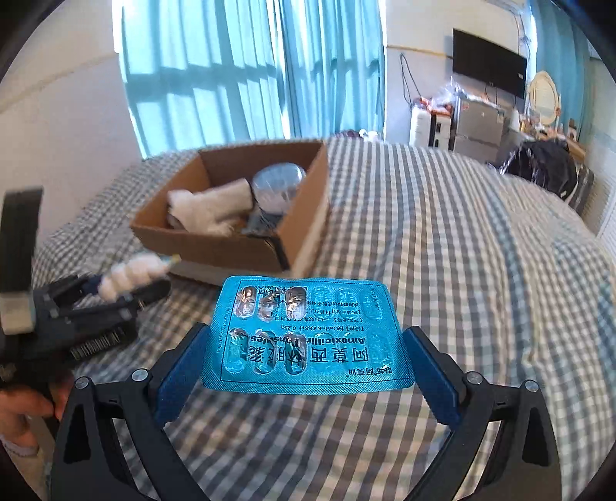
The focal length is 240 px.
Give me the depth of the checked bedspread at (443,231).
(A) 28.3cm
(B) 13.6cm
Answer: A
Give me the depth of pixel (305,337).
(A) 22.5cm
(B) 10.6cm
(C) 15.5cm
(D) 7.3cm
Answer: B
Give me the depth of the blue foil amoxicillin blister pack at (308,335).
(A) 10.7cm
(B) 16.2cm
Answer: A
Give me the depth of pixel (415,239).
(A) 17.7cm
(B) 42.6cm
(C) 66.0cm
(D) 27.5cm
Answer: D
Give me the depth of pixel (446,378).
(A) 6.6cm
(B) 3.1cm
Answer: A
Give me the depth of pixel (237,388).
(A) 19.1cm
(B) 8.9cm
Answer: B
